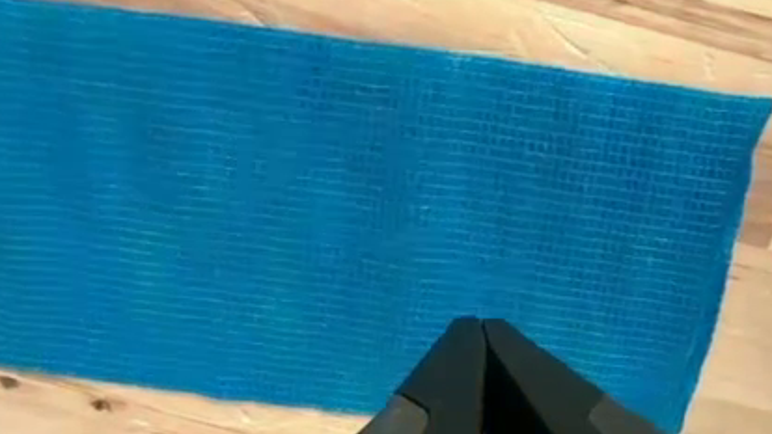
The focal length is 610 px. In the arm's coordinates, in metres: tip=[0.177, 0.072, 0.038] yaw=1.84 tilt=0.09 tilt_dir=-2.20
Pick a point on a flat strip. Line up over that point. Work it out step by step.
Flat strip: pixel (454, 282)
Going straight down, the gripper lands at: (477, 256)
Error right in the image ≈ -0.005 m
Error up in the image ≈ -0.007 m
Image right, in the arm's axes = (cos(yaw), sin(yaw)) = (cos(1.84), sin(1.84)) = (-0.266, 0.964)
Image up, in the arm's axes = (-sin(yaw), cos(yaw)) = (-0.964, -0.266)
Move = error right × image right + error up × image up = -0.005 × (-0.266, 0.964) + (-0.007) × (-0.964, -0.266) = (0.008, -0.003) m
New position = tip + move = (0.177, 0.072) + (0.008, -0.003) = (0.185, 0.069) m
Distance to move = √(0.008² + (-0.003)²) = 0.009 m
Lined up to begin with (within 0.02 m)? 0.009 < 0.02, so yes
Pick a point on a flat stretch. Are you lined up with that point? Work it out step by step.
Flat stretch: pixel (248, 220)
Going straight down, the gripper lands at: (477, 256)
Error right in the image ≈ -0.059 m
Error up in the image ≈ 0.009 m
Image right, in the arm's axes = (cos(yaw), sin(yaw)) = (cos(1.84), sin(1.84)) = (-0.266, 0.964)
Image up, in the arm's axes = (-sin(yaw), cos(yaw)) = (-0.964, -0.266)
Move = error right × image right + error up × image up = -0.059 × (-0.266, 0.964) + 0.009 × (-0.964, -0.266) = (0.007, -0.059) m
New position = tip + move = (0.177, 0.072) + (0.007, -0.059) = (0.184, 0.013) m
Distance to move = √(0.007² + (-0.059)²) = 0.059 m
Lined up (within 0.02 m)? 0.059 ≥ 0.02, so no
